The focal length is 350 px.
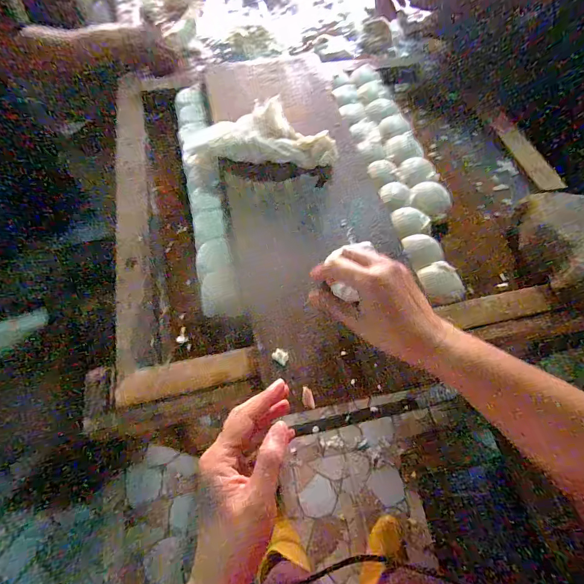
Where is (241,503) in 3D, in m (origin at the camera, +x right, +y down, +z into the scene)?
(-0.036, 0.148, 0.248)

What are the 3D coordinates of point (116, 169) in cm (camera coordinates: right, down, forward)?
(-28.7, -20.0, 58.0)

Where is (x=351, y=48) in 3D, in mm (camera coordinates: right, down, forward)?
(138, -565, 822)

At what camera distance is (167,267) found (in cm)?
52.2

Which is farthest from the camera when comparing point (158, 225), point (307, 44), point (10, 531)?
point (307, 44)

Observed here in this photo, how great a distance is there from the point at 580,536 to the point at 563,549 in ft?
0.05

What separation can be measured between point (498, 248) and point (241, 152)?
0.43 metres

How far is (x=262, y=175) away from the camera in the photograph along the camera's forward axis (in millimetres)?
545

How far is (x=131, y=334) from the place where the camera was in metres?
0.45

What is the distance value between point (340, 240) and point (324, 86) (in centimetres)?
34.2

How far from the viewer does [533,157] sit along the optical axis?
605 mm

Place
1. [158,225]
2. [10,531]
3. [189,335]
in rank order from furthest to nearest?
[158,225]
[189,335]
[10,531]

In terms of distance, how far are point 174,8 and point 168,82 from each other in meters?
0.34

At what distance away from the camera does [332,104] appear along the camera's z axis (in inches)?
24.77

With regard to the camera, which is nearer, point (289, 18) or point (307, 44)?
point (307, 44)

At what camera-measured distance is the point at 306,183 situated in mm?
536

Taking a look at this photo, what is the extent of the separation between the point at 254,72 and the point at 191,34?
10.91 inches

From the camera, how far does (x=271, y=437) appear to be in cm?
27.1

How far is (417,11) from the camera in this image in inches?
31.44

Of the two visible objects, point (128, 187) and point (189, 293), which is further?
point (128, 187)

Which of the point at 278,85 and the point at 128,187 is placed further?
the point at 278,85

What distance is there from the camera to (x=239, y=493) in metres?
0.25

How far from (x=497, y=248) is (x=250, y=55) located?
0.67 meters
